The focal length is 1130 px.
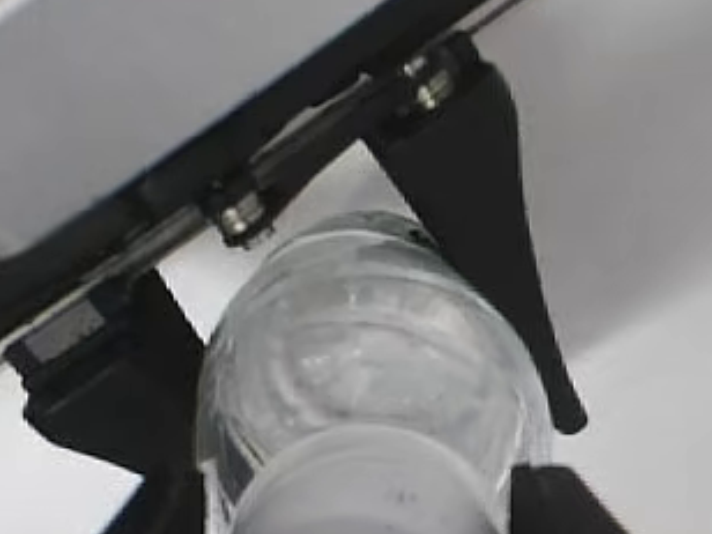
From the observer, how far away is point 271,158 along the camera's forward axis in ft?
0.59

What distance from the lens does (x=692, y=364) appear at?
10.98 inches

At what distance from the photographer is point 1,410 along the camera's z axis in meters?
0.30

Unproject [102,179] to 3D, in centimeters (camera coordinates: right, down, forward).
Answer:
(-2.5, -0.9, 11.5)

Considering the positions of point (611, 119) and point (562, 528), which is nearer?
point (562, 528)

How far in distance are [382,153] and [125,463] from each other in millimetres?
68

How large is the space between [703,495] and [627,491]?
0.062 feet

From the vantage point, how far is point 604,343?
11.05 inches

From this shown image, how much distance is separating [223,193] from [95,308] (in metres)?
0.04

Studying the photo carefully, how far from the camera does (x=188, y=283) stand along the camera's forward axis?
28.8 centimetres

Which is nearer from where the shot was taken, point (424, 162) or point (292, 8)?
point (292, 8)

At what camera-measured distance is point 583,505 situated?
10.5cm

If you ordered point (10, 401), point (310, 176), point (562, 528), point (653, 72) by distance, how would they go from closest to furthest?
point (562, 528) → point (310, 176) → point (653, 72) → point (10, 401)

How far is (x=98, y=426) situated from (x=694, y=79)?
0.533 ft

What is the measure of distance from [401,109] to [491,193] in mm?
21

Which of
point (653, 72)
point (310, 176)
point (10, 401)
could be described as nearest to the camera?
point (310, 176)

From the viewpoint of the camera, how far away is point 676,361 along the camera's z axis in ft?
0.92

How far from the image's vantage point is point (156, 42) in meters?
0.11

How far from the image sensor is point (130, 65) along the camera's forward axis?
0.11 metres

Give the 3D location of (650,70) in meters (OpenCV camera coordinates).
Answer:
(0.069, -0.046, 0.269)

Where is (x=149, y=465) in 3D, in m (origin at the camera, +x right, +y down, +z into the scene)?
(-0.036, 0.034, 0.195)

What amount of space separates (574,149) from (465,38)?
8.7 cm

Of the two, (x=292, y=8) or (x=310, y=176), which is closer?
(x=292, y=8)
